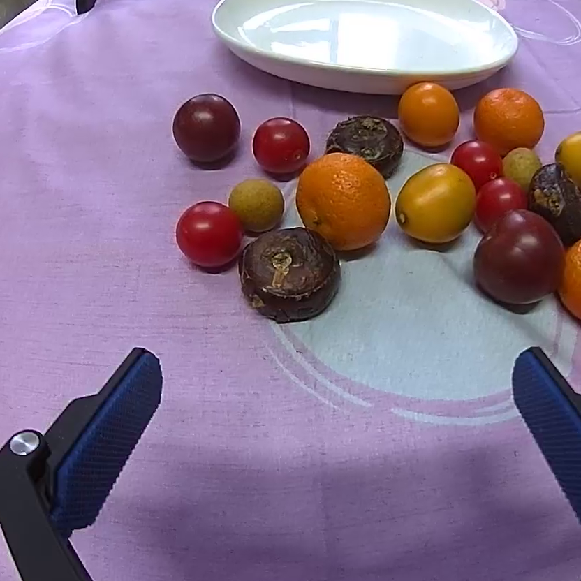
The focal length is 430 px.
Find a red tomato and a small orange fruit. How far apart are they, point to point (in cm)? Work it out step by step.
Red tomato: pixel (208, 232), depth ≈ 18.0 cm
Small orange fruit: pixel (343, 204), depth ≈ 18.2 cm
Gap in the image plane ≈ 5.9 cm
Depth gap = 18.2 - 18.0 = 0.2 cm
Total distance = √(gap in the image plane² + depth gap²) = √(5.9² + 0.2²) = 5.9 cm
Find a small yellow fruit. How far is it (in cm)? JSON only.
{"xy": [255, 200], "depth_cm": 19.7}
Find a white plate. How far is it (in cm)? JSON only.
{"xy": [328, 30], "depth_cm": 35.5}
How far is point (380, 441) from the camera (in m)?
0.145
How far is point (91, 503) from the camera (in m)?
0.064
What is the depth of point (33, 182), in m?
0.227
